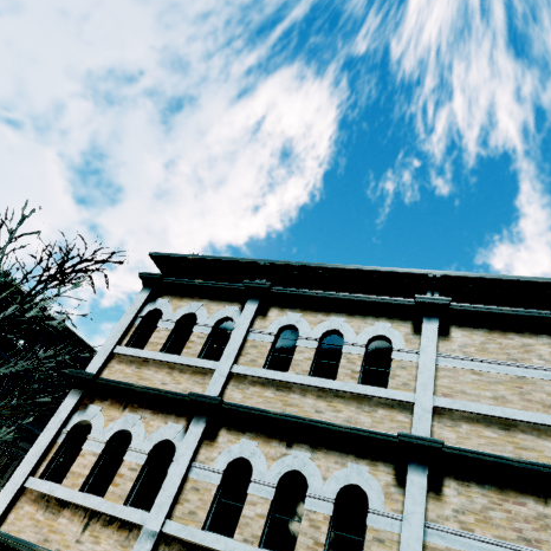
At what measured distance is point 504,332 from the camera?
6.72 metres

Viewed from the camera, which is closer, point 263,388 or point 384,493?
point 384,493

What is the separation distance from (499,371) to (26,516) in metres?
8.64

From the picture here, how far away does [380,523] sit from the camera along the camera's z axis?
17.4ft

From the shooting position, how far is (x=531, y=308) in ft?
22.5

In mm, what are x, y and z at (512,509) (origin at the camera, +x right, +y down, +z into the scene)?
(3382, 3362, 4941)

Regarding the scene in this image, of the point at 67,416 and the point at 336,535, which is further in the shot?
the point at 67,416

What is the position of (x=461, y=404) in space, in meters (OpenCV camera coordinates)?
(3.15, 2.23, 6.00)

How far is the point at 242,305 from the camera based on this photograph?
29.4 ft

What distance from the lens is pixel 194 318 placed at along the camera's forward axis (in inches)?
367

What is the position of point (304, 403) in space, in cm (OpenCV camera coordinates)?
(56, 242, 690)

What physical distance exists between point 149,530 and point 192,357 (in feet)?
10.4

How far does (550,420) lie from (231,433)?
5360 millimetres

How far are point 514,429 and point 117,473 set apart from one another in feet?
22.5

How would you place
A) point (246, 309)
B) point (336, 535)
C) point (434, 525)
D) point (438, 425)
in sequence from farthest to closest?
point (246, 309)
point (438, 425)
point (336, 535)
point (434, 525)

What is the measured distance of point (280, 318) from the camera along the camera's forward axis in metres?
8.38

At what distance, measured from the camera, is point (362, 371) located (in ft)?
23.5

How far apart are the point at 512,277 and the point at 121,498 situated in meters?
8.23

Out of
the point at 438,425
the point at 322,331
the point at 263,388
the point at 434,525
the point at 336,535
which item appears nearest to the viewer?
the point at 434,525

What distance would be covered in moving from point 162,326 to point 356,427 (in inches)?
202

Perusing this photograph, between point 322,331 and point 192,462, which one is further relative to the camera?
point 322,331

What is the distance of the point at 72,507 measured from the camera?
683 cm

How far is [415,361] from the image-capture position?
6825 millimetres
